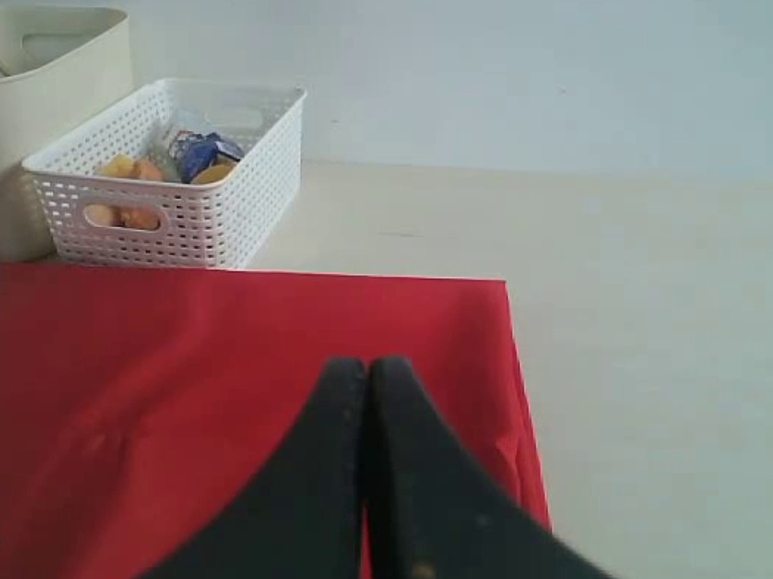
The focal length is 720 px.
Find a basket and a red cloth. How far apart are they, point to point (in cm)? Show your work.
Basket: pixel (215, 223), depth: about 48.0 cm
Red cloth: pixel (121, 398), depth: about 40.1 cm
Gap across the image: about 10.1 cm
Depth gap = 48.0 - 40.1 = 7.9 cm
Distance = sqrt(gap across the image^2 + depth gap^2) = sqrt(10.1^2 + 7.9^2) = 12.8 cm
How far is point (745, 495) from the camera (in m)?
0.354
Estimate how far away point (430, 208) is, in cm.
62.1
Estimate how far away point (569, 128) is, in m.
0.657
